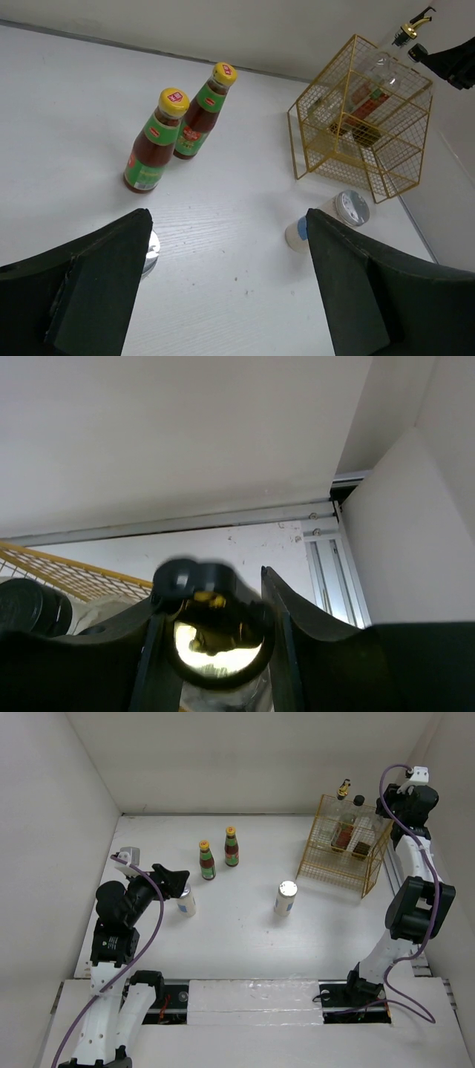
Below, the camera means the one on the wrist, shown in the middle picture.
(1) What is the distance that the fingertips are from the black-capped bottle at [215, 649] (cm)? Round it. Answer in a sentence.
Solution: From the fingertips, the distance to the black-capped bottle at [215, 649] comes to 5cm.
